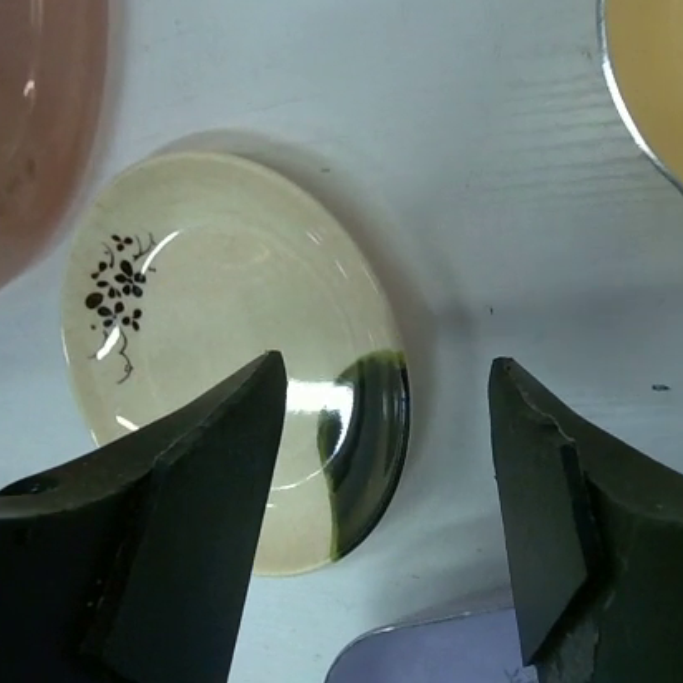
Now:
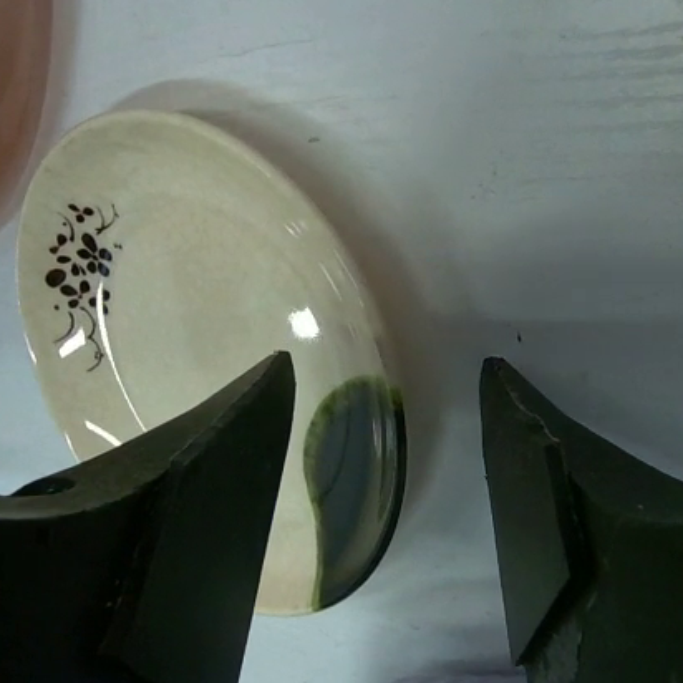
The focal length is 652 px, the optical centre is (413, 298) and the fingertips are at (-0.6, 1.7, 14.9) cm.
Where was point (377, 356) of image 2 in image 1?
[385, 335]
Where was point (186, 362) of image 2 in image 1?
[211, 366]
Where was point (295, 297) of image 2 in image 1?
[313, 295]
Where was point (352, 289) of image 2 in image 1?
[364, 280]
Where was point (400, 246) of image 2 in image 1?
[398, 247]
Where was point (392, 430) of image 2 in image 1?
[398, 396]
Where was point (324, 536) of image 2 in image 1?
[336, 497]
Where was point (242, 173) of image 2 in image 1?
[270, 198]
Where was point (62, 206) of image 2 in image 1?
[106, 237]
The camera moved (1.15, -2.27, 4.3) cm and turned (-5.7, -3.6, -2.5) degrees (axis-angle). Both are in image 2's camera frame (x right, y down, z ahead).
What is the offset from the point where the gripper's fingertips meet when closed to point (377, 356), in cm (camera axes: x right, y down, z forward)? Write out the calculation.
Same point in image 1: (385, 335)
Lens distortion: small
Without the rotation = (385, 335) rotated by (5.7, 3.6, 2.5) degrees = (426, 270)
Disparity in y = 270 - 356 = -86 px
Pixels from centre = 270 - 298 = -28 px
Depth = (focal length × move down - pixels from centre × move ahead) / disparity = (652 × (-2.27) - (-28) × 4.3) / (-86) = (-1480.04 - (-120.4)) / (-86) = -1359.64 / (-86) = 15.8 cm
Right of the camera = (x - centre x) × depth / focal length = (377 - 413) × 15.8 / 652 = -0.9 cm
Down from the camera = (y - centre y) × depth / focal length = (356 - 298) × 15.8 / 652 = 1.4 cm
Offset = (right, down, depth) - fingertips = (-0.9, 1.4, 15.8) - (-0.6, 1.7, 14.9) = (-0.3, -0.3, 0.9) cm
If I closed now, would that point be between the fingertips? maybe
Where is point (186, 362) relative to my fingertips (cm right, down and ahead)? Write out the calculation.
Same point in image 1: (211, 366)
Lens distortion: small
Without the rotation = (211, 366) rotated by (5.7, 3.6, 2.5) degrees = (255, 293)
Disparity in x = 255 - 186 = 69 px
Pixels from centre = 255 - 413 = -158 px
Depth = (focal length × move right - pixels from centre × move ahead) / disparity = (652 × 1.15 - (-158) × 4.3) / 69 = (749.8 - (-679.4)) / 69 = 1429.2 / 69 = 20.7 cm
Right of the camera = (x - centre x) × depth / focal length = (186 - 413) × 20.7 / 652 = -7.2 cm
Down from the camera = (y - centre y) × depth / focal length = (362 - 298) × 20.7 / 652 = 2.0 cm
Offset = (right, down, depth) - fingertips = (-7.2, 2.0, 20.7) - (-0.6, 1.7, 14.9) = (-6.6, 0.3, 5.8) cm
If I closed now, would that point be between the fingertips? no
